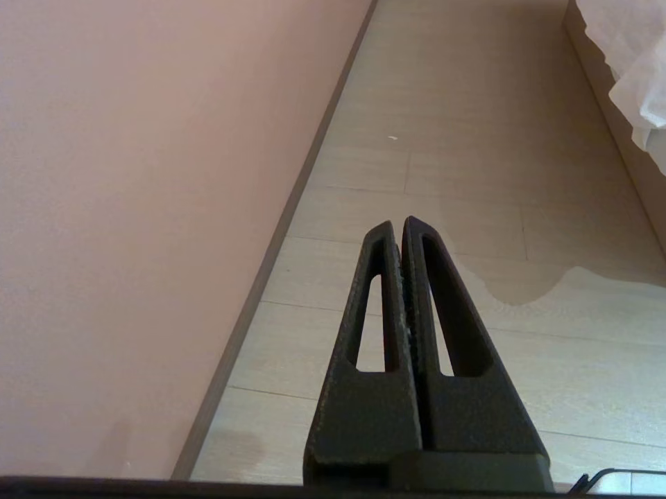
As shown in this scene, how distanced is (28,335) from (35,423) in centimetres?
8.3

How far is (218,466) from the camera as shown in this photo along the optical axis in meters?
0.72

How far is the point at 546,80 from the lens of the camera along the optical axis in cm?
155.7

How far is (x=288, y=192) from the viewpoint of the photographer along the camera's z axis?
3.572 ft

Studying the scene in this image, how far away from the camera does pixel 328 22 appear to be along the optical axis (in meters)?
1.30

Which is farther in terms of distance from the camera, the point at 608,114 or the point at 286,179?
the point at 608,114

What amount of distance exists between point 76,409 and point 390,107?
4.175ft

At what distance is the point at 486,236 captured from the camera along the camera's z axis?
40.99 inches

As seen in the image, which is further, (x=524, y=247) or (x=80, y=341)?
(x=524, y=247)

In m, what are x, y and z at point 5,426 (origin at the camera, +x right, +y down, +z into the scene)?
(-0.265, 0.144, 0.378)

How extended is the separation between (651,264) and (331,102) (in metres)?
0.98

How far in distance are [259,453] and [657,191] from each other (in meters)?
1.03

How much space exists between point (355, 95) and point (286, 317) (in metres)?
0.92

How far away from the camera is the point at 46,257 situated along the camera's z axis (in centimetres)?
40.3

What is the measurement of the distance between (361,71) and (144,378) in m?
1.41

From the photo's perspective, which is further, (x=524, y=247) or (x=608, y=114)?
(x=608, y=114)

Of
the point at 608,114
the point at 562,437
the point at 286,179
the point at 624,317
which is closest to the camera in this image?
the point at 562,437

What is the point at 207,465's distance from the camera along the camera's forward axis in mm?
721

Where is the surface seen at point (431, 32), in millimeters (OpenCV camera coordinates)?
(420, -914, 1887)

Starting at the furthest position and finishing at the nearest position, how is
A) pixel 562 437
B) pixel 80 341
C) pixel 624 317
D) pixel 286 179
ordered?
pixel 286 179, pixel 624 317, pixel 562 437, pixel 80 341

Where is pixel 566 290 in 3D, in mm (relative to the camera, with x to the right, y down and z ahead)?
(493, 87, 919)

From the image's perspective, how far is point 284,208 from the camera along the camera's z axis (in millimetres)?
1064

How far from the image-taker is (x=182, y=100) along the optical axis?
23.36 inches
